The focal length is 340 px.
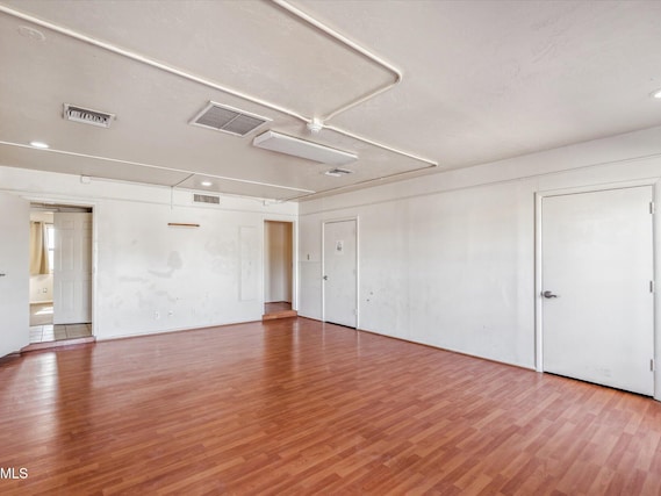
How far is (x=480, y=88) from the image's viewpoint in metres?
2.49

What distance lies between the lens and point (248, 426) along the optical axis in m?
2.63

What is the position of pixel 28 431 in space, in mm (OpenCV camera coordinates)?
(-2329, 1415, 2482)

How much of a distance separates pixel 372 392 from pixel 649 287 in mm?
2858

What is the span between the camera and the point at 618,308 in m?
3.55

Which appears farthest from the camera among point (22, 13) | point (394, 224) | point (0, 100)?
point (394, 224)

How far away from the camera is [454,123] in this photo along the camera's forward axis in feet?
10.3

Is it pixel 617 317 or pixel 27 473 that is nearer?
pixel 27 473

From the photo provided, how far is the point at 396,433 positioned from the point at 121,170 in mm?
4742

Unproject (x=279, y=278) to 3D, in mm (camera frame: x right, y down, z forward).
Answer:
(-1436, 841, 9273)

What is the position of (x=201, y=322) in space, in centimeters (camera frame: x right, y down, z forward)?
(-244, 140, 622)

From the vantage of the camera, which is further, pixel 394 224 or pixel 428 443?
pixel 394 224

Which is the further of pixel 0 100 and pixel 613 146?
pixel 613 146

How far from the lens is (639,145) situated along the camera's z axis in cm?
341

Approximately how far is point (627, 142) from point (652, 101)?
32.1 inches

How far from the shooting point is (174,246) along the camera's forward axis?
5.94 m

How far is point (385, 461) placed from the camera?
7.33 ft

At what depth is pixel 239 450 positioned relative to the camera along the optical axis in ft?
7.61

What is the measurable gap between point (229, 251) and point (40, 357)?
326cm

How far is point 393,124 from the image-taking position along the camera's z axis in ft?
10.3

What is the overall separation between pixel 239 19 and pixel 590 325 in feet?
14.2

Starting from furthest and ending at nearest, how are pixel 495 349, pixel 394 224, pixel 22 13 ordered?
pixel 394 224, pixel 495 349, pixel 22 13

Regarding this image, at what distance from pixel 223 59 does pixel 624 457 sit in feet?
12.2
